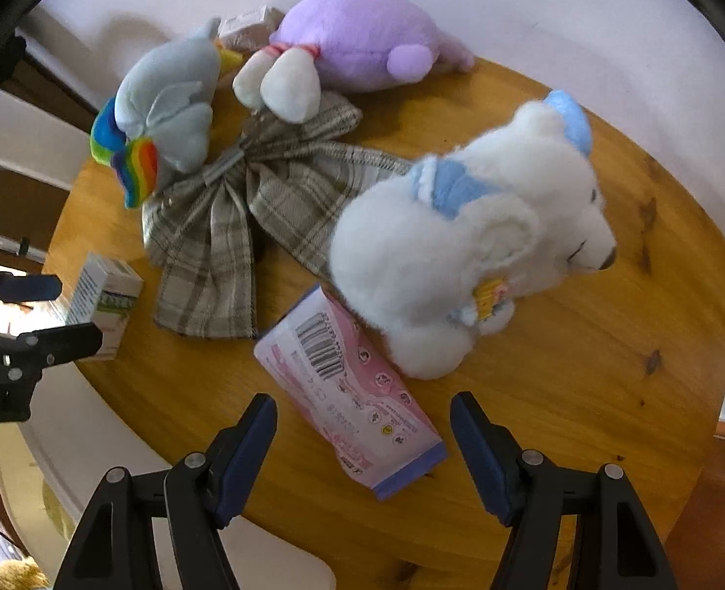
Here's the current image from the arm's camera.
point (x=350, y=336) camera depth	5.3 inches.
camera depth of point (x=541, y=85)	5.5 inches.
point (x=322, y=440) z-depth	5.9 inches.
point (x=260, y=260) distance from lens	6.7 inches.
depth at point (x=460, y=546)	4.8 inches.
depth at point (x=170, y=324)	6.6 inches.
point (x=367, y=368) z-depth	5.3 inches.
